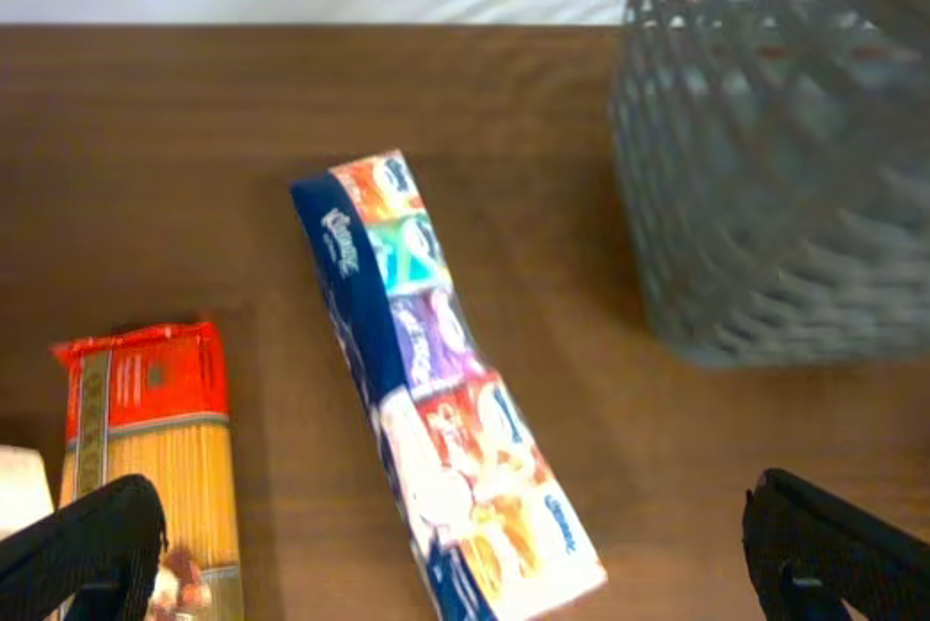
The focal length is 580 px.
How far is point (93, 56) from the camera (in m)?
0.48
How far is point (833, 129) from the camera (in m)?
0.17
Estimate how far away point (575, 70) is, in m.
0.48
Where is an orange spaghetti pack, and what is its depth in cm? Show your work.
Pixel: (148, 397)
Edges: (63, 482), (231, 470)
Size in the image = sqrt((231 - 63)^2 + (482 - 470)^2) = 168 px
Actual size ≈ 8.0 cm
Distance from the camera = focal length * actual size / size in the image = 580 * 8.0 / 168 = 27.6 cm
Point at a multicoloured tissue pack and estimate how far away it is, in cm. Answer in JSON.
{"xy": [504, 550], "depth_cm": 25.1}
